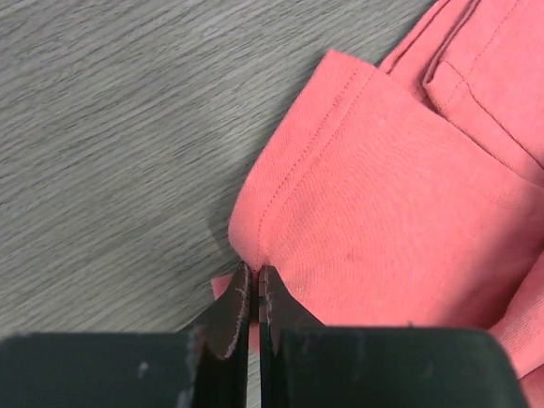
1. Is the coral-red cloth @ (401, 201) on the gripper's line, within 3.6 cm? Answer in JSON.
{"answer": false}
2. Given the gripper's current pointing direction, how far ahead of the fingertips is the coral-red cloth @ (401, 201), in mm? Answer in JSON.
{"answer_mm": 27}
